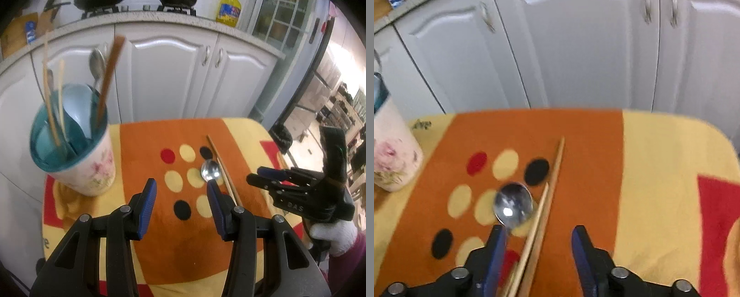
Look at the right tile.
farther object (the spot at pixel x=625, y=79 | the cup at x=379, y=152)	The spot at pixel x=625, y=79.
farther object (the mat at x=666, y=173 | the chopsticks at x=537, y=248)	The mat.
farther object (the spot at pixel x=546, y=253 | the cabinets at x=585, y=43)	The cabinets at x=585, y=43.
farther object (the spoon at x=513, y=204 | the spot at pixel x=506, y=113)	The spot at pixel x=506, y=113.
farther object (the spot at pixel x=504, y=18 | the spot at pixel x=595, y=149)	The spot at pixel x=504, y=18.
farther object (the spot at pixel x=659, y=10 | the spot at pixel x=412, y=12)	The spot at pixel x=412, y=12.
Euclidean the mat at x=666, y=173–the cabinets at x=585, y=43	49.2 cm.
